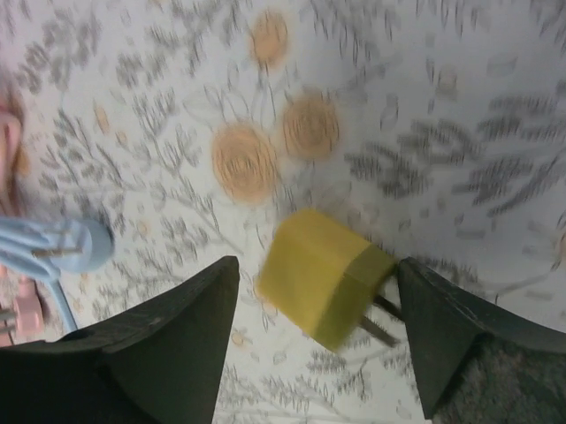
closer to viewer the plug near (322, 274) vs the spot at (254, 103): the plug near (322, 274)
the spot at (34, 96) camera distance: 27.1cm
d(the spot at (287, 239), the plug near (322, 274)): 2.0cm
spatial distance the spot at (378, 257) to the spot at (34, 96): 25.6cm
